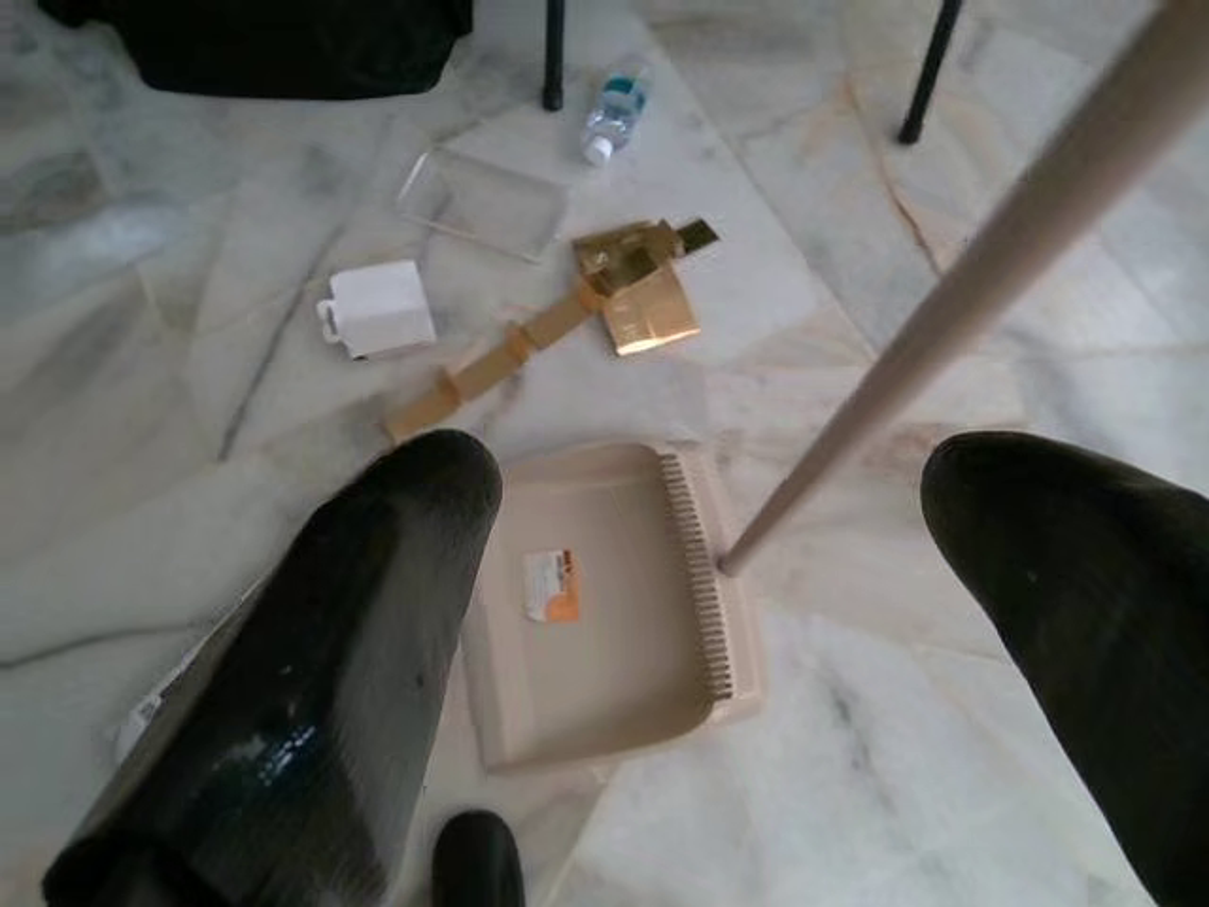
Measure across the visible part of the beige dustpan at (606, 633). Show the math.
True size ≈ 26.1 cm
Endpoints: (573, 449), (629, 754)
Size in pixels = √((629 - 573)² + (754 - 449)²) = 310 px
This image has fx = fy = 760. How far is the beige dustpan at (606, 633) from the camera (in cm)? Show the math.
Depth = focal length · true size / size in pixels = 760 · 26.1 / 310 = 64.0 cm
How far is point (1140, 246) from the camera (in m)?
0.865
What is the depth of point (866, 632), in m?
0.675
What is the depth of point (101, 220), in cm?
78.2
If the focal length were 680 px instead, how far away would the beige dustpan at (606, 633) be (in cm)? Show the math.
Depth = focal length · true size / size in pixels = 680 · 26.1 / 310 = 57.3 cm
